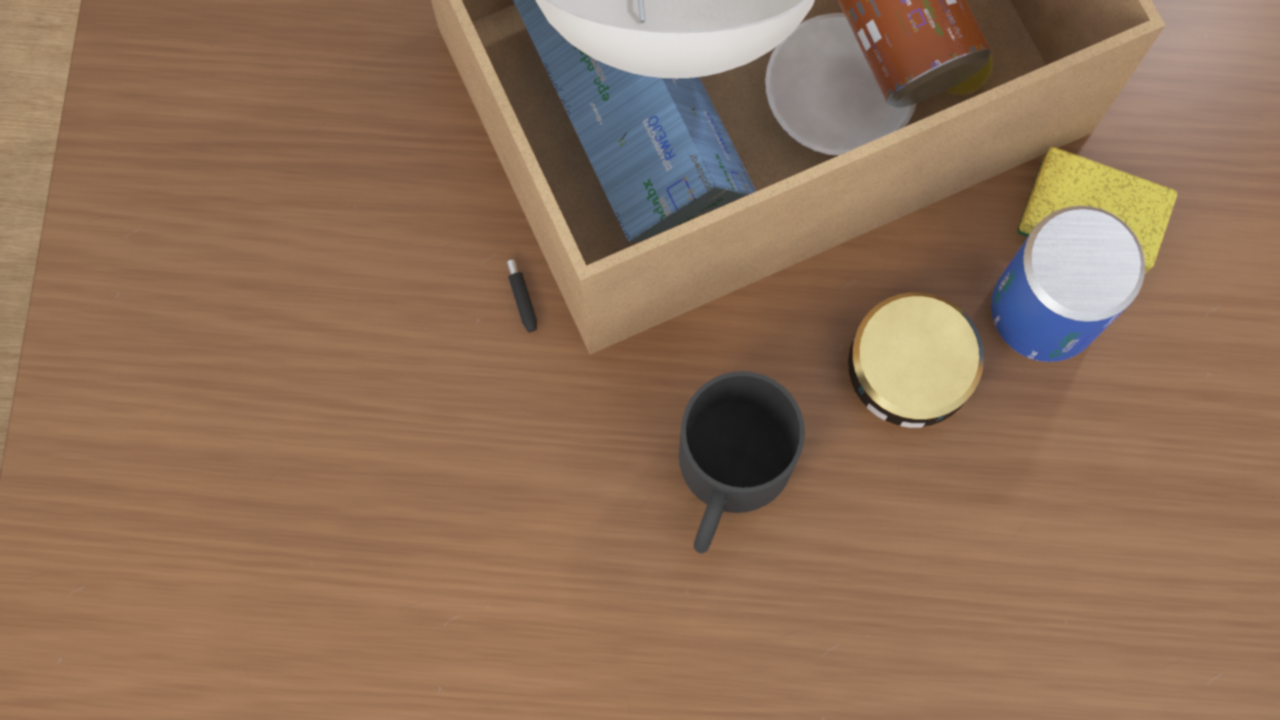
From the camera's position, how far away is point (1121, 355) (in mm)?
1130

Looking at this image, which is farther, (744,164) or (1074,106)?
(744,164)

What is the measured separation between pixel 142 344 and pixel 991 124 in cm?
57.3

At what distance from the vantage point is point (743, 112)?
117.1cm

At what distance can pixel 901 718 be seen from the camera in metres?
1.073

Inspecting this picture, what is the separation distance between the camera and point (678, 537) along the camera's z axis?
3.613 feet

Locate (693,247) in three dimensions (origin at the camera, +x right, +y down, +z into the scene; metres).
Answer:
(0.032, -0.067, 1.004)

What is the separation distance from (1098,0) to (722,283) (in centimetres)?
29.5

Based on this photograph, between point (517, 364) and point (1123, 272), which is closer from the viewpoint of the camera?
point (1123, 272)

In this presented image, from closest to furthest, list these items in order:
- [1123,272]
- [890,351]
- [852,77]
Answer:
[1123,272]
[890,351]
[852,77]

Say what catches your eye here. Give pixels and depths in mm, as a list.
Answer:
- can (915, 359): 1094 mm

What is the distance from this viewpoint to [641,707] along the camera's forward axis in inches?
42.32

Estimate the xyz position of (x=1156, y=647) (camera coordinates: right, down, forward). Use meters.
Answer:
(0.330, 0.184, 1.083)

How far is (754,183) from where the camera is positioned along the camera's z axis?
1.158m

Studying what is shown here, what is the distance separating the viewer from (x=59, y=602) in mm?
1092

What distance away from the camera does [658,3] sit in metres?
1.091

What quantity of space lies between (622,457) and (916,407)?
19.4cm

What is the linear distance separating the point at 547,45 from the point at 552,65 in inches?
0.55
